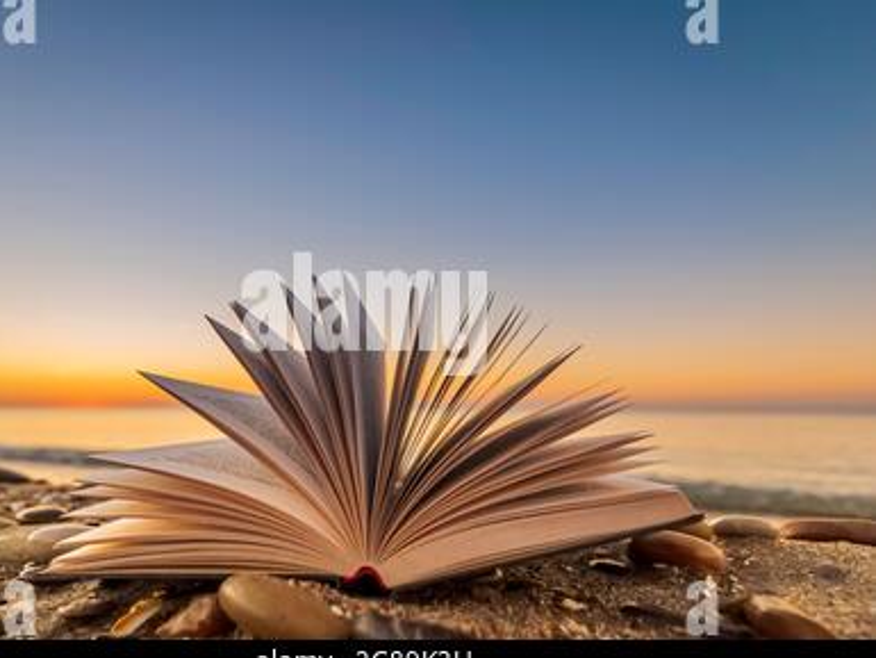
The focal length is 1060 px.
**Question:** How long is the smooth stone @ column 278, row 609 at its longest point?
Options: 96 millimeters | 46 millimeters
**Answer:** 46 millimeters

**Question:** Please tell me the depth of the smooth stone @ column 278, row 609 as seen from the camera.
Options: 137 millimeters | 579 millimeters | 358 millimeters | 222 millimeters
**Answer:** 358 millimeters

